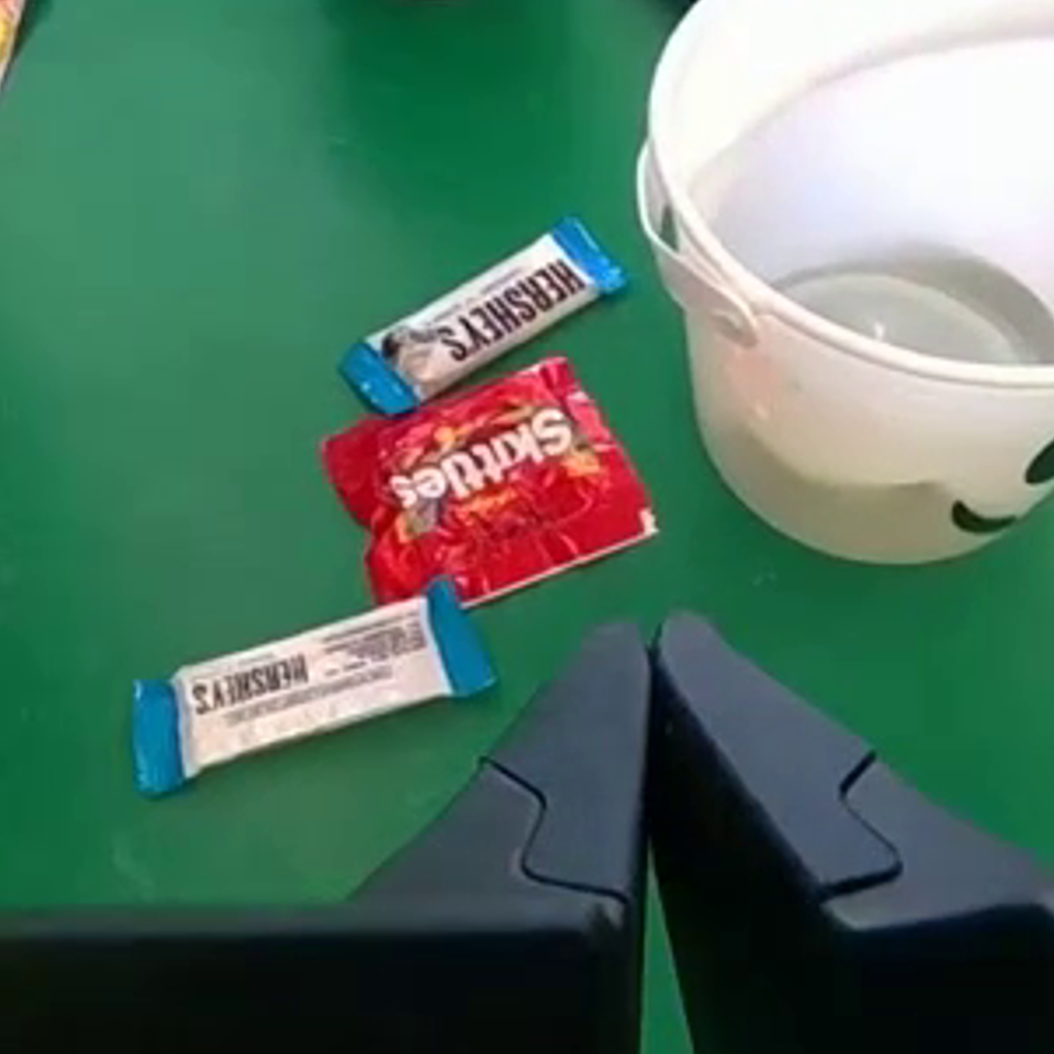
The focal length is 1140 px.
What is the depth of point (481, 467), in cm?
33.6
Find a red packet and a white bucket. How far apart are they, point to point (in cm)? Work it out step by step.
Red packet: pixel (491, 484), depth: about 33.4 cm
White bucket: pixel (982, 229), depth: about 35.2 cm
Offset across the image: about 17.0 cm
Depth offset = 35.2 - 33.4 = 1.8 cm
Straight-line distance = sqrt(offset across the image^2 + depth offset^2) = sqrt(17.0^2 + 1.8^2) = 17.1 cm
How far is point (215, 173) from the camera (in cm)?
41.5
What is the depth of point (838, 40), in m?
0.308
